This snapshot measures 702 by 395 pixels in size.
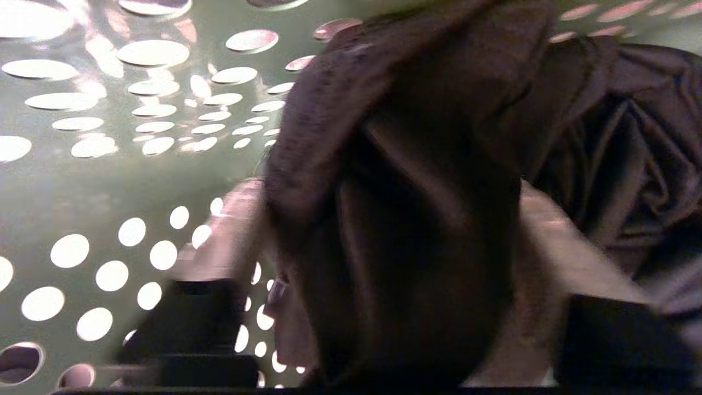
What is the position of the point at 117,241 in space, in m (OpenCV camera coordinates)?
(-0.120, 0.022, 0.181)

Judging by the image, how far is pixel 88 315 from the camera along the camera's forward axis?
0.168m

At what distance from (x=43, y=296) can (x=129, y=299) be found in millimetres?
36

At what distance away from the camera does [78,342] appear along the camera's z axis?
163mm

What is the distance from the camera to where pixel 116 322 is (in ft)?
0.580

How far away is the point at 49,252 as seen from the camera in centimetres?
16.1

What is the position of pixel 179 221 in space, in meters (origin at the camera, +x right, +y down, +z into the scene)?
(-0.097, 0.013, 0.199)

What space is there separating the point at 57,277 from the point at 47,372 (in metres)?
0.040

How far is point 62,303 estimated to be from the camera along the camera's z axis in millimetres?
162

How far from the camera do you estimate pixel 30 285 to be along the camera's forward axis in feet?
0.508

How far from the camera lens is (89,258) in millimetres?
173

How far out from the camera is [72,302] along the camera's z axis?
16.4 cm

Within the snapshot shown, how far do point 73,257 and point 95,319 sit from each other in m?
0.032

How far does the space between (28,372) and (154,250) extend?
6.8 cm

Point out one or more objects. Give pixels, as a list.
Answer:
- dark clothes (417, 164)
- basket (81, 181)
